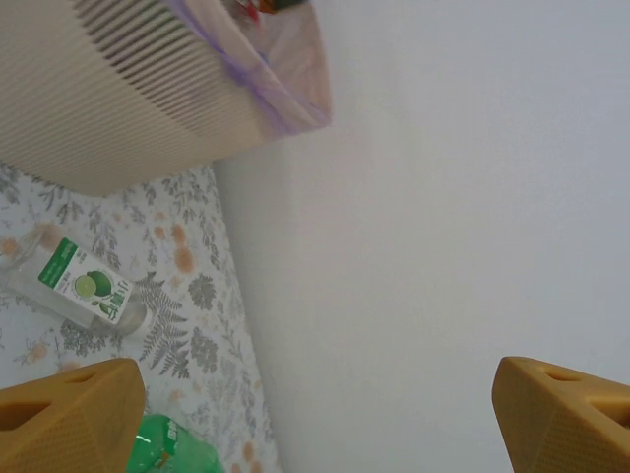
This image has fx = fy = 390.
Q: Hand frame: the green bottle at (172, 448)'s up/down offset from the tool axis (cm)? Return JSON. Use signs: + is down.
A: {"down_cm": 31.8}
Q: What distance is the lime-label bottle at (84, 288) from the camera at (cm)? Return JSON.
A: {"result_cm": 38.8}
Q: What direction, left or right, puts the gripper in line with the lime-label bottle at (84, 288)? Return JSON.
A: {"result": "left"}
